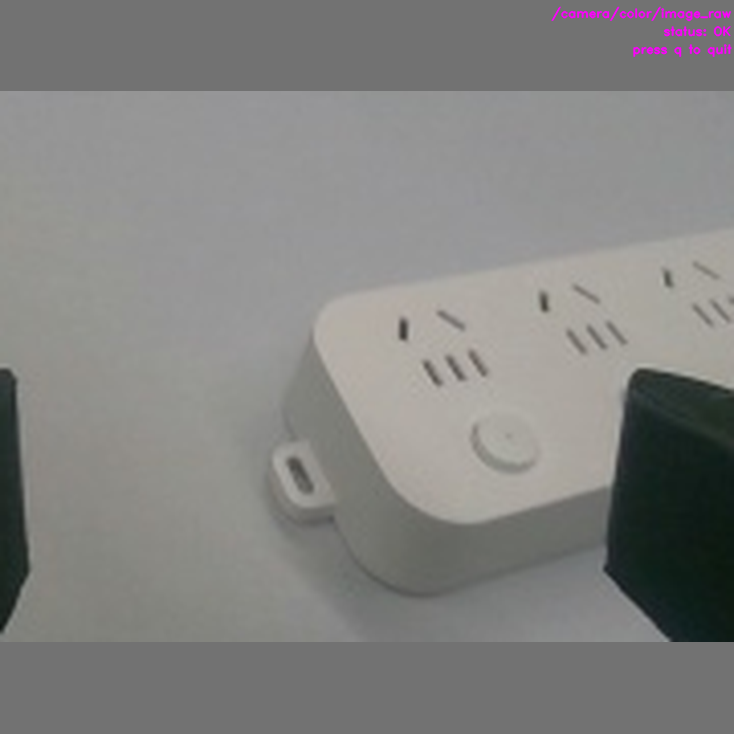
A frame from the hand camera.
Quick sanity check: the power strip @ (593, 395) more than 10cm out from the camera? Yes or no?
yes
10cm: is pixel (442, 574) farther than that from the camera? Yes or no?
yes
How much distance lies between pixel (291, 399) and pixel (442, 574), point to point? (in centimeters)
5.6cm
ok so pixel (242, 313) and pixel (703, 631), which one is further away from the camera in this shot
pixel (242, 313)
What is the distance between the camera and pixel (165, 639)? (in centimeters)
18.4cm
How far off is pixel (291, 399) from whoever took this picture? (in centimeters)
22.3cm
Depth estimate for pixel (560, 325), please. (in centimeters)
23.4cm
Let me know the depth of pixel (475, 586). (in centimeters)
21.5cm
